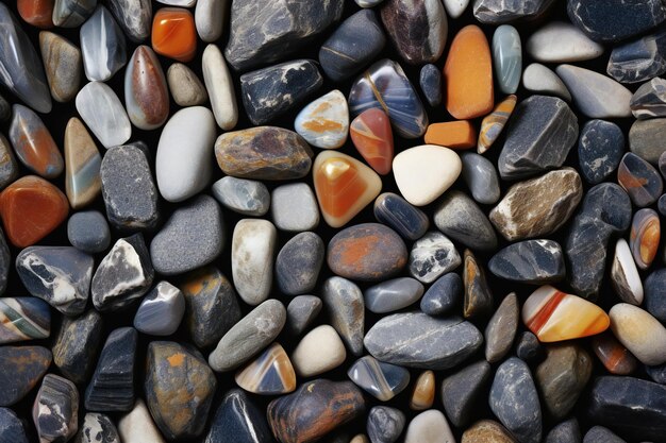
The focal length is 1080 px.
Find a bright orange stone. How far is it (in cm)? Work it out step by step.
Position in the image: (469, 74)
Edges: (468, 118), (470, 24)
Size in pixels = √((470 − 468)² + (118 − 24)²) = 94 px
True size ≈ 4.1 cm
Distance = focal length × true size / size in pixels = 1080 × 4.1 / 94 = 47.1 cm
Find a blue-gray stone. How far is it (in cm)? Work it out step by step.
Position in the image: (278, 88)
Edges: (244, 105), (318, 69)
Size in pixels = √((318 − 244)² + (105 − 69)²) = 82 px
True size ≈ 3.6 cm
Distance = focal length × true size / size in pixels = 1080 × 3.6 / 82 = 47.4 cm
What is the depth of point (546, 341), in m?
0.47
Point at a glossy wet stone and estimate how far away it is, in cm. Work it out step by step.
Position in the image: (422, 340)
Edges: (364, 339), (482, 341)
Size in pixels = √((482 − 364)² + (341 − 339)²) = 118 px
True size ≈ 5.2 cm
Distance = focal length × true size / size in pixels = 1080 × 5.2 / 118 = 47.6 cm
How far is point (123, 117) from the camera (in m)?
0.48
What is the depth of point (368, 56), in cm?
47.4
